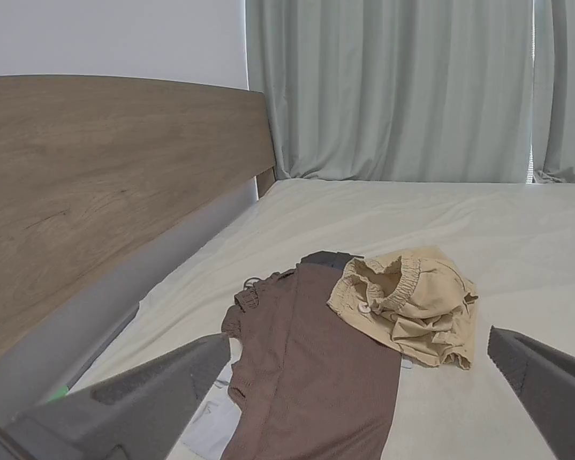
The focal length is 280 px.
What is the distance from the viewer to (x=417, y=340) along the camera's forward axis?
1.319 feet

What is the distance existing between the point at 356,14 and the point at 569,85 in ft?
3.940

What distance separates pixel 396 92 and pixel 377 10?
1.402ft

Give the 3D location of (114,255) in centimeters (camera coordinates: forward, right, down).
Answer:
(56.2, -36.7, 5.8)

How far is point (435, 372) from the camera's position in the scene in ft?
1.190

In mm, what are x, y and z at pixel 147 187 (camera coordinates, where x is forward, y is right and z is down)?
(670, -350, -98)

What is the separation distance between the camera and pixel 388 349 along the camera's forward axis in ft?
1.309

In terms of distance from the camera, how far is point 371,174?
1.410 meters

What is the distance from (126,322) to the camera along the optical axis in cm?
54.4

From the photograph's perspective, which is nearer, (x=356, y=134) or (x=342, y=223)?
(x=342, y=223)

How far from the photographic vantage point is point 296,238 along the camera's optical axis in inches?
32.63

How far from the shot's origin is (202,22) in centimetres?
90.4

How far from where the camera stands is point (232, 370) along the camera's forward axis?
374 millimetres

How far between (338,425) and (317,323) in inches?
6.23

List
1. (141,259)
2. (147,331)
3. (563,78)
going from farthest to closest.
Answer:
(563,78)
(141,259)
(147,331)

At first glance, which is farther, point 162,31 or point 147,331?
point 162,31

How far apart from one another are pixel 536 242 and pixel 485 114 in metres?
0.843

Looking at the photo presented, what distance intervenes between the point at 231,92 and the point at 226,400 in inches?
41.98

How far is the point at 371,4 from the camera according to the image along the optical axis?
1.044 metres

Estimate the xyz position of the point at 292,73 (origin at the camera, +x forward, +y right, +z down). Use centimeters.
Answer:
(128.9, -0.4, -78.7)

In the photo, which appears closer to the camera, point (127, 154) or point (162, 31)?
point (127, 154)

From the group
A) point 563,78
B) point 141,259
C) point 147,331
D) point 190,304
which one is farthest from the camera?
point 563,78

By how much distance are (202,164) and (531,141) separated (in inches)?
62.91
